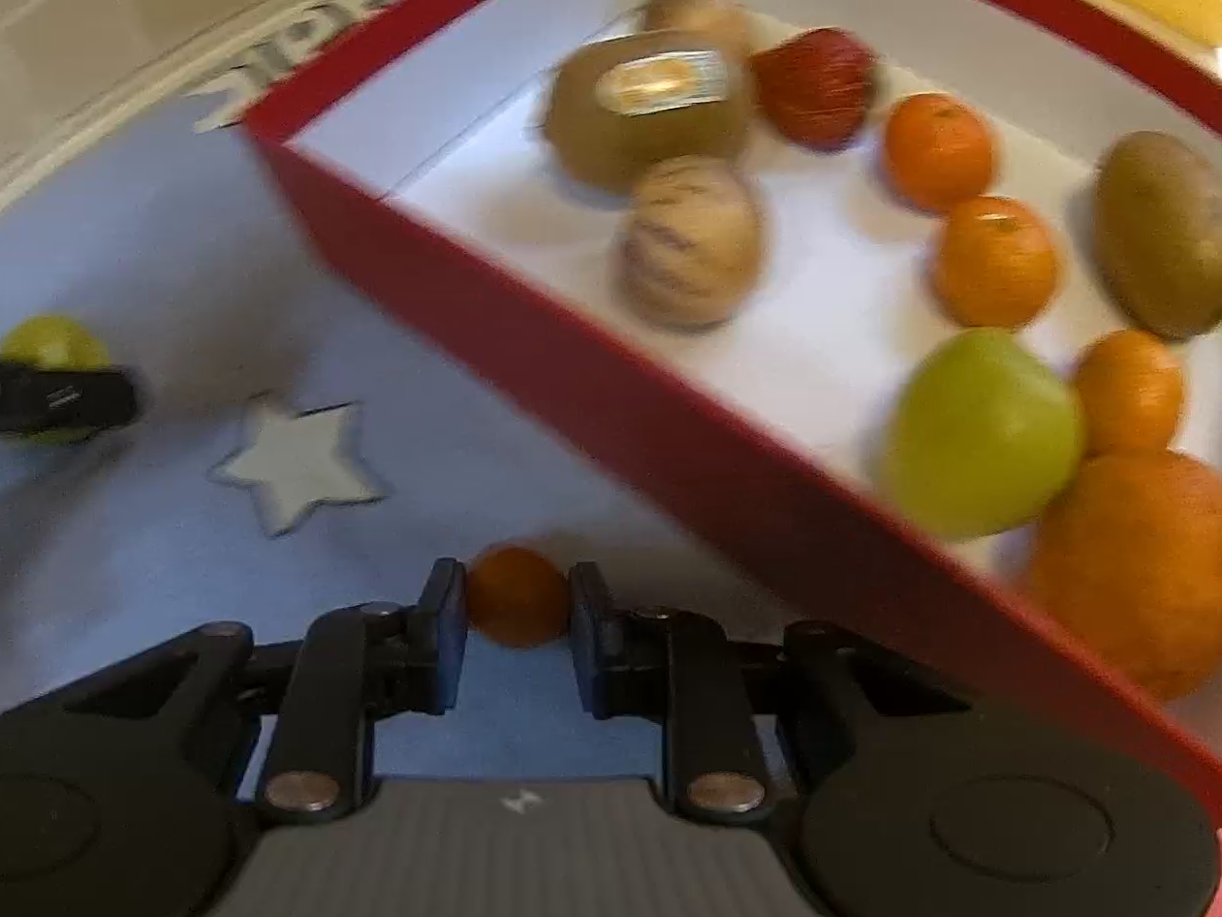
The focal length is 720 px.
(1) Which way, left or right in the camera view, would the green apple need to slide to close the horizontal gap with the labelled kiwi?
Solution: Left
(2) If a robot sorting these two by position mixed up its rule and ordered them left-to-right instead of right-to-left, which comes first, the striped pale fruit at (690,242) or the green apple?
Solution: The striped pale fruit
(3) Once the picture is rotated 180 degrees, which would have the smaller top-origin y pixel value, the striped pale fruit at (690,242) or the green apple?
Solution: The green apple
